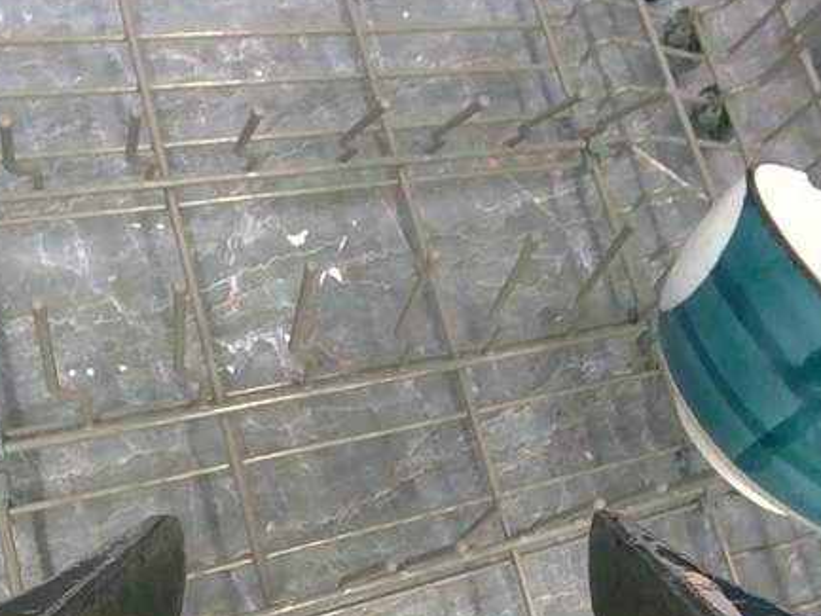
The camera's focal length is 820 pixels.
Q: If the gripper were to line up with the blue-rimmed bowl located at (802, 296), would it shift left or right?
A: right
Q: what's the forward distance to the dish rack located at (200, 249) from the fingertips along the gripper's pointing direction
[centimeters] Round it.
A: 23 cm
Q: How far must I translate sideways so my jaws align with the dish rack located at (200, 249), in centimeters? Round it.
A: left 9 cm
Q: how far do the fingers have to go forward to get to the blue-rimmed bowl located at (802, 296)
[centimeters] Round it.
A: 6 cm
